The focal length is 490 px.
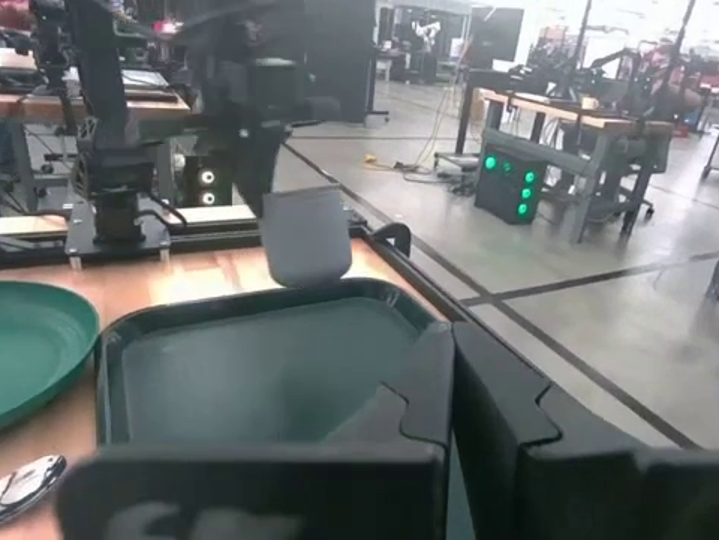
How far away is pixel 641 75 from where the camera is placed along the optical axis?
3.217 m

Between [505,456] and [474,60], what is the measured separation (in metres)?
4.606

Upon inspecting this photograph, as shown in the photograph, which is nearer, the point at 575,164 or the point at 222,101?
the point at 222,101

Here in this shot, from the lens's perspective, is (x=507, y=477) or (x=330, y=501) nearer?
(x=330, y=501)

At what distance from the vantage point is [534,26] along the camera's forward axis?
3916 mm

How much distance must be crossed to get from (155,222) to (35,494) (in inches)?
19.16

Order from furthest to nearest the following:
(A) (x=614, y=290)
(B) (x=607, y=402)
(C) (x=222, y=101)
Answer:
(A) (x=614, y=290) > (B) (x=607, y=402) > (C) (x=222, y=101)

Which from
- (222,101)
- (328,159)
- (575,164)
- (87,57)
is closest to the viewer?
(222,101)

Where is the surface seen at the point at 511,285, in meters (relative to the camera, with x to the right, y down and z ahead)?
(0.871, 0.089, 2.672)

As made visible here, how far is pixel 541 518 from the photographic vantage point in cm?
5.1

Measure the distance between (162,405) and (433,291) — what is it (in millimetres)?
352

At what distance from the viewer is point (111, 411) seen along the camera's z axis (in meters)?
0.418

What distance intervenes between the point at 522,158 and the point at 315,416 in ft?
11.539

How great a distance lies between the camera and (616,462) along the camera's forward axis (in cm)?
3.7

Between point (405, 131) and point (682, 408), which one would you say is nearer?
point (682, 408)

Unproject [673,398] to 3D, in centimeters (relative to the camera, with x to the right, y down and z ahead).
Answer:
(132.2, 54.0, 189.8)

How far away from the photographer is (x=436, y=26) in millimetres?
5308

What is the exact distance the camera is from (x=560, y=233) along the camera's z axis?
137.72 inches

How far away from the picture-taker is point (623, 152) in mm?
3513

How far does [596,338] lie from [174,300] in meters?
2.171

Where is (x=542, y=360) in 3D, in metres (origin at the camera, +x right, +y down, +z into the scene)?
(0.815, 0.401, 2.059)

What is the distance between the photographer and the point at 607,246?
3330 mm

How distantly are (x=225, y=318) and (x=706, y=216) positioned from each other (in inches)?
196.50
